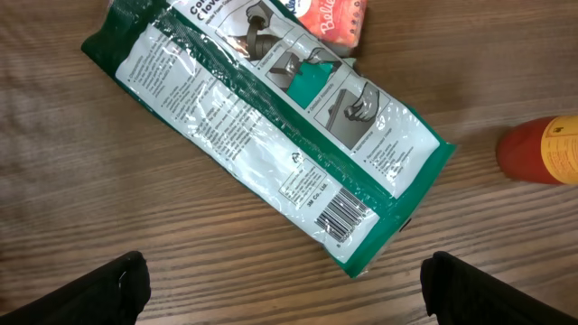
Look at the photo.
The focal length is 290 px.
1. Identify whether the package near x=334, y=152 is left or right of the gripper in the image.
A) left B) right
B
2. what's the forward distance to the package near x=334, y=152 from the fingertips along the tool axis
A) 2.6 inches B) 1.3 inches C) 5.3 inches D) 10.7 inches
C
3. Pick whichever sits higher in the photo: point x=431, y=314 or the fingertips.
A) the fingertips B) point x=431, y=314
A
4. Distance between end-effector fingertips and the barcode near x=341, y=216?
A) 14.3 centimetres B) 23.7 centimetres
A
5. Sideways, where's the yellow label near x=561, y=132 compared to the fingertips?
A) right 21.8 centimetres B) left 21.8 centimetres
A
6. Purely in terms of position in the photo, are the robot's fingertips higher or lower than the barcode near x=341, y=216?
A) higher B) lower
B
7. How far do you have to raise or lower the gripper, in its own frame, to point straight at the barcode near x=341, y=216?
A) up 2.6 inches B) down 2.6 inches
B
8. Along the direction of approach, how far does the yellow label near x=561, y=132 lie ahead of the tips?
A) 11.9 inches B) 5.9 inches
B
